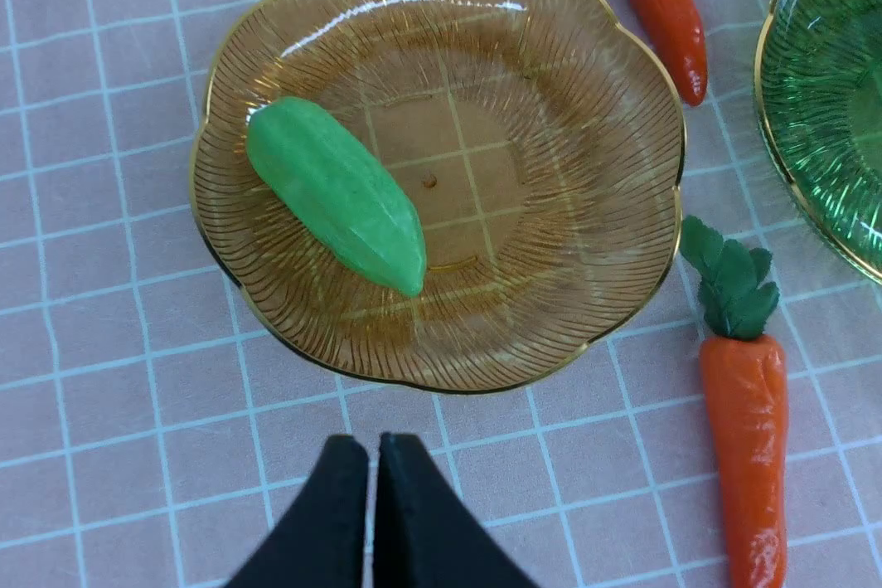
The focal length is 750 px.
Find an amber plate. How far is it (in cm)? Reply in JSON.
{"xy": [504, 96], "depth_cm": 41.9}
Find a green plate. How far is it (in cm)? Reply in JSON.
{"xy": [817, 81], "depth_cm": 40.9}
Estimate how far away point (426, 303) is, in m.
0.393
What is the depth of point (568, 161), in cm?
41.1
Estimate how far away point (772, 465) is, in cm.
35.0
